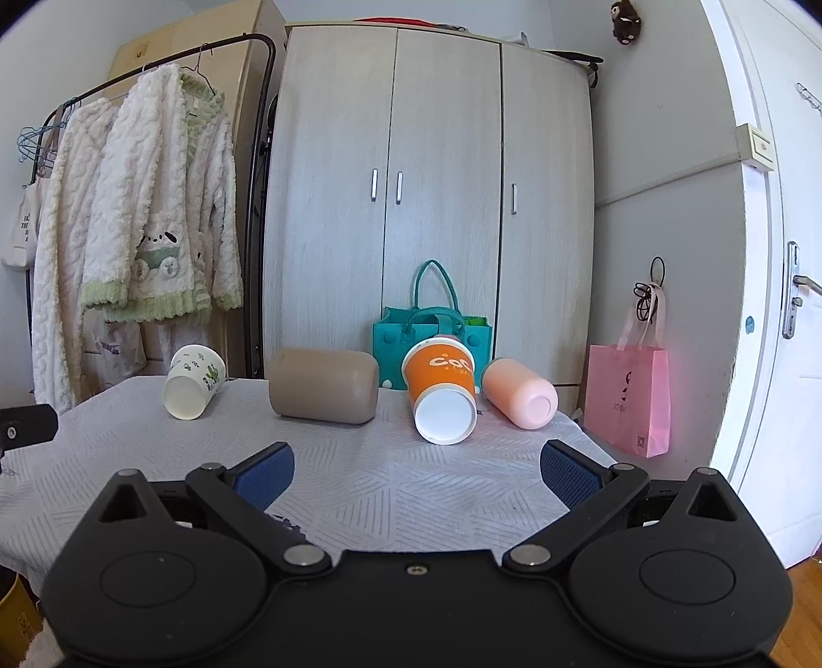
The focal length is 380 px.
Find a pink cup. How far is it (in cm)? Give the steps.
Pixel: (520, 393)
Endpoints: (504, 415), (533, 371)
Size in pixels = sqrt((533 - 504)**2 + (415 - 371)**2) = 53 px
True size ~ 5.8 cm
Distance = focal length * true size / size in pixels = 380 * 5.8 / 53 = 41.6 cm
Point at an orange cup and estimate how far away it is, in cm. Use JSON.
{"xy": [442, 393], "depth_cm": 34.7}
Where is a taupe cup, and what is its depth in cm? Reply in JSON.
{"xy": [324, 386], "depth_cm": 36.6}
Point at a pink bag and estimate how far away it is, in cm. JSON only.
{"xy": [630, 399], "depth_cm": 85.3}
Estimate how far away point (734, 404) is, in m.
0.59
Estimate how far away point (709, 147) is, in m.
0.57
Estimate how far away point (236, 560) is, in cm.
5.1
